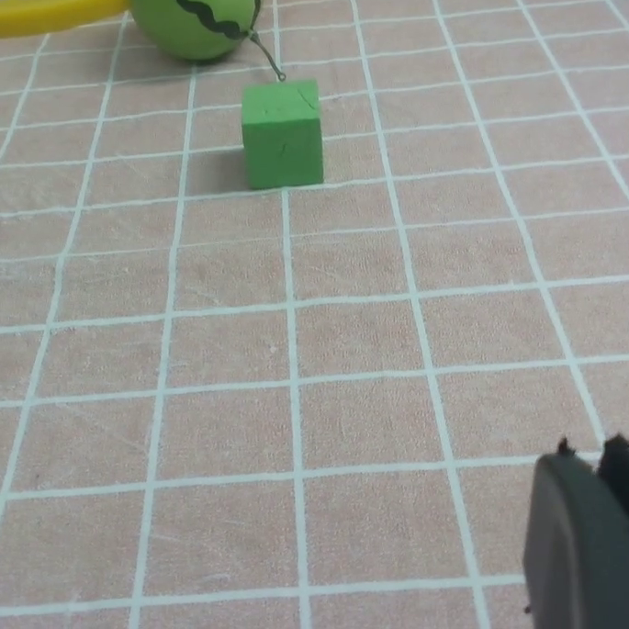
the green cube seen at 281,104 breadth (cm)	3.5
